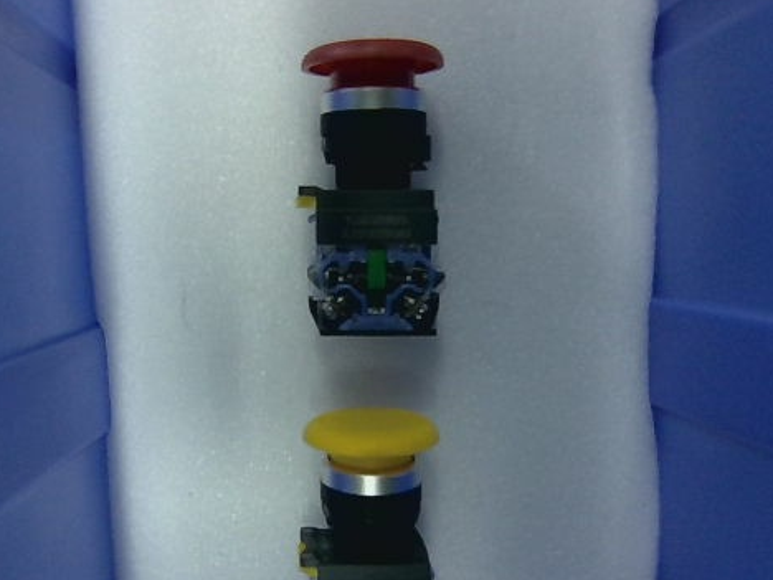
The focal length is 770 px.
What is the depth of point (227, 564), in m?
0.242
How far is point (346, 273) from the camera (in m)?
0.207
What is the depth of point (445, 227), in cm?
23.3
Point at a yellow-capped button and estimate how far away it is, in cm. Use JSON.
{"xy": [364, 440], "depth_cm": 20.9}
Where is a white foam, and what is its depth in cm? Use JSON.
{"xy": [199, 23], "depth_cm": 22.8}
